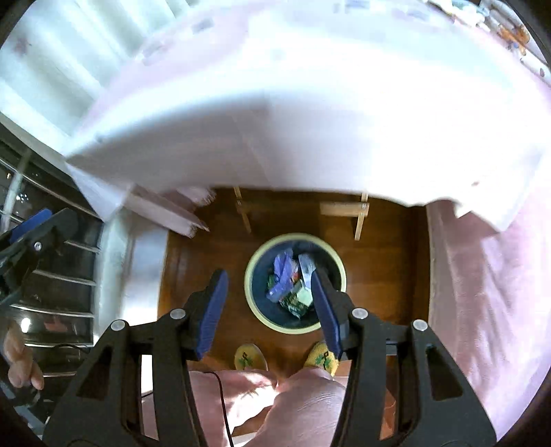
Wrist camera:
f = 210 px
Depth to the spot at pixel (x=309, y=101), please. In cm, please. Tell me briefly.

Looks like 12.8 centimeters.

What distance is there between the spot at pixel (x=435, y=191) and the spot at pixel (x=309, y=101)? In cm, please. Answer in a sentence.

That's roughly 17.5 centimeters.

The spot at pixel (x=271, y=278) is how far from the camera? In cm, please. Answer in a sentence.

That's 57.9 centimeters.

